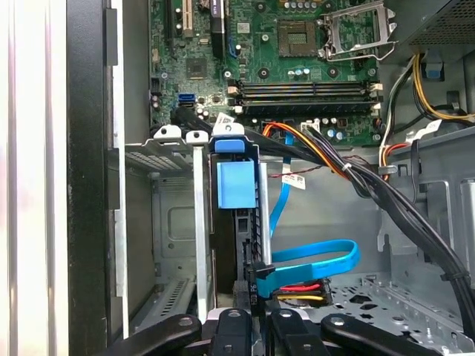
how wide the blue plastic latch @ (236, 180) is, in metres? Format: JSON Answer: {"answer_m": 0.021}
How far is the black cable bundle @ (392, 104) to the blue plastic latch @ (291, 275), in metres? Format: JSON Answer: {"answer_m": 0.243}
